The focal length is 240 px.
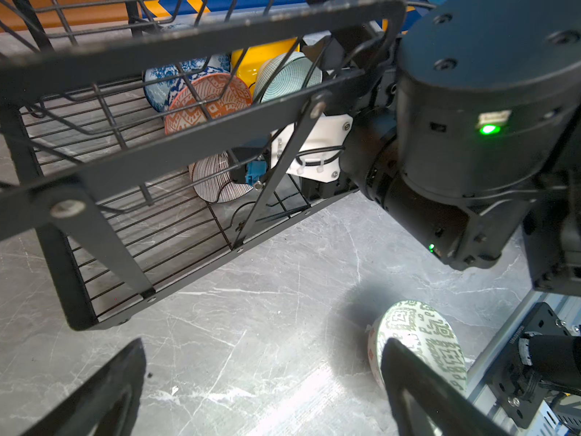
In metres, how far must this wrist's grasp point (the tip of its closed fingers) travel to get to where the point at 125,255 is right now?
0.09

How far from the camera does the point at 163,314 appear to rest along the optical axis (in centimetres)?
26.5

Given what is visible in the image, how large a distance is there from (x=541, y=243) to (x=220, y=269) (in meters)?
0.28

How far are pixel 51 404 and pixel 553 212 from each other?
397 millimetres

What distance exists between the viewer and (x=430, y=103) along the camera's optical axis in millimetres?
95

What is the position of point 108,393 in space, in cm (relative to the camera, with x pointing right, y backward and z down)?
(-5.2, -6.5, 4.7)

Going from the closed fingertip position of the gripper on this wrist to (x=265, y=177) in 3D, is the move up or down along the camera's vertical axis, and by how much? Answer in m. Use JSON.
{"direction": "up", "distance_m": 0.076}

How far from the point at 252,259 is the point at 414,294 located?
256 millimetres

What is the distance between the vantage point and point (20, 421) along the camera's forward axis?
198 millimetres

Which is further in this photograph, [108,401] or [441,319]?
[441,319]

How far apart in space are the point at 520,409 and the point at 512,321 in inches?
4.68

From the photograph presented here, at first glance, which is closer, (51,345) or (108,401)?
(108,401)

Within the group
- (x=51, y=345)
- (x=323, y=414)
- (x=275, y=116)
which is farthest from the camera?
(x=323, y=414)

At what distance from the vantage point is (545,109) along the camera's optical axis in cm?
8.5

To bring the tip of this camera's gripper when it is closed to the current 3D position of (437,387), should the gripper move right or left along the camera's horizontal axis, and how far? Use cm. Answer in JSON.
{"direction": "right", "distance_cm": 5.2}

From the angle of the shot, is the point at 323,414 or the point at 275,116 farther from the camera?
the point at 323,414

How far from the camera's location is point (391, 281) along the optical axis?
0.39 m

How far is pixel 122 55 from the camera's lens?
5.8 cm

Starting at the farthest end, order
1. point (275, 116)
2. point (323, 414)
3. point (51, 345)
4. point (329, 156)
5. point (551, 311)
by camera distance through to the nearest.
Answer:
point (551, 311) > point (323, 414) > point (51, 345) > point (329, 156) > point (275, 116)

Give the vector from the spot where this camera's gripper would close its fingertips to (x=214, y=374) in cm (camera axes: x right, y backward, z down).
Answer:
(-7.5, -17.1, 11.3)

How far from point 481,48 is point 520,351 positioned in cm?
49.3

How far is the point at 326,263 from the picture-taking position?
14.20 inches

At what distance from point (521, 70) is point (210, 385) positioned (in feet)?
1.05

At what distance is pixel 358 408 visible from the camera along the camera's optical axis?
0.31m

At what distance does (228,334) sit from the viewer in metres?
0.28

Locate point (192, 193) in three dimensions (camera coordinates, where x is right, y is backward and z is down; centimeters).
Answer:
(-13.6, -32.2, -3.2)

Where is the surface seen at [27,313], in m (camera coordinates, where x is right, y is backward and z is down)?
(-0.267, -0.222, 0.091)
